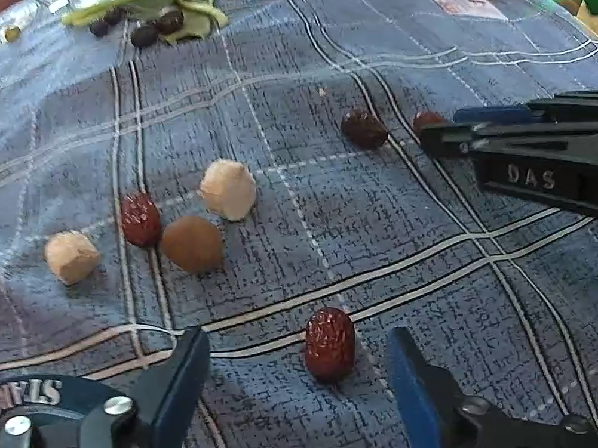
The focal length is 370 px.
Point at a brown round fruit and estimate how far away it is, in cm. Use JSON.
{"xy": [329, 333], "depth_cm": 12.8}
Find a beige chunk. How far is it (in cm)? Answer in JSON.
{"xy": [73, 258], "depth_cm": 14.1}
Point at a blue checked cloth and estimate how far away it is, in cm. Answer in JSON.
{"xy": [27, 142], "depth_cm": 20.5}
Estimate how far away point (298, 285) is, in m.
0.15
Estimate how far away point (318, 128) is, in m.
0.20
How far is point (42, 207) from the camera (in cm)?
17.4
